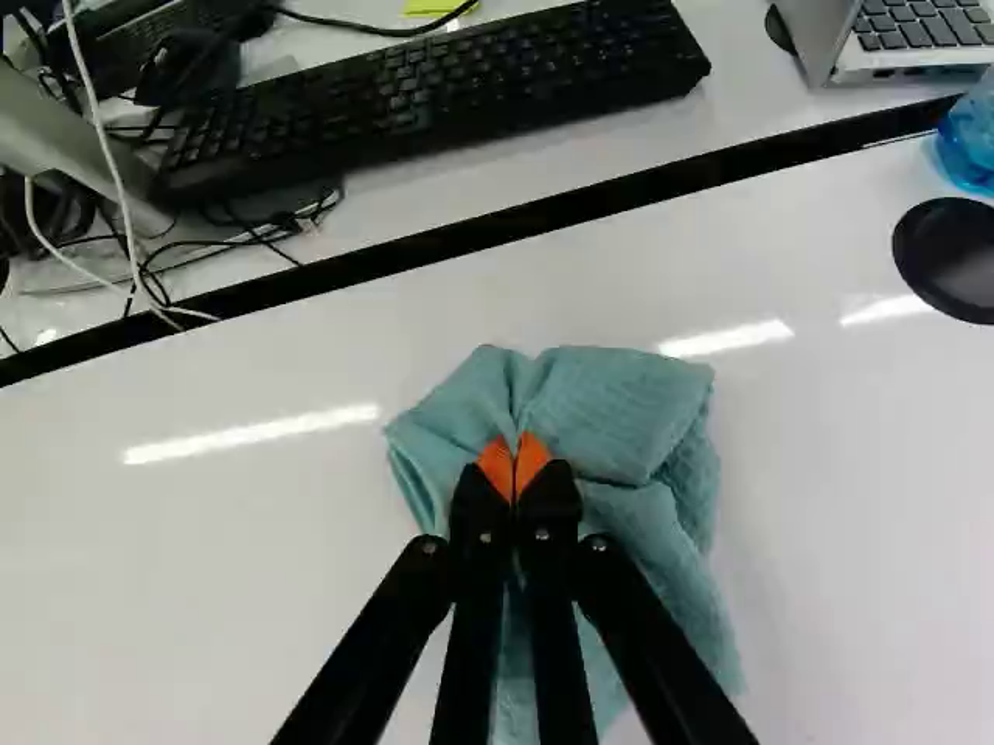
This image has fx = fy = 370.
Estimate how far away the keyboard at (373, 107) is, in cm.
29.6
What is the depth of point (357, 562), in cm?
22.5
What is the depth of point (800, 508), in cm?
19.6
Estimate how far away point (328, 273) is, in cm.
29.8
